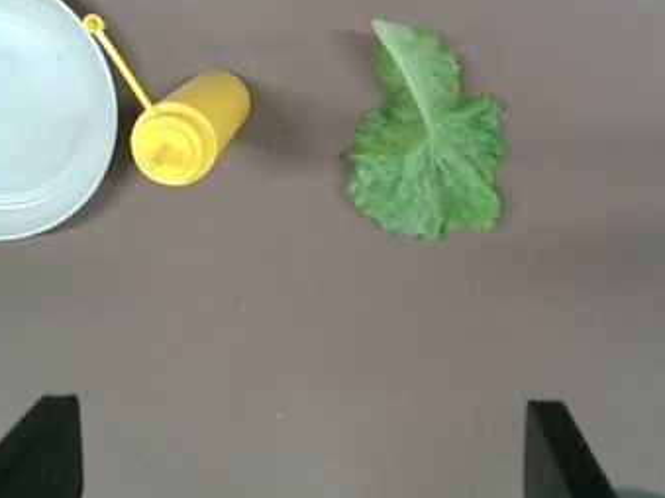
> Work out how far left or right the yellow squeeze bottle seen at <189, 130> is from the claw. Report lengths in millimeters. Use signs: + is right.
-78
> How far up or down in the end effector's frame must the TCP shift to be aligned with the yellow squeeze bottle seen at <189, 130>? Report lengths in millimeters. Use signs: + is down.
-37
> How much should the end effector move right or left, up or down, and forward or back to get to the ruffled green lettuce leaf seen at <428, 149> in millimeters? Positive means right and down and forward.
63, -11, 378
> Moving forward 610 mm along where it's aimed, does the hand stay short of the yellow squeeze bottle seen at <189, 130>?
No.
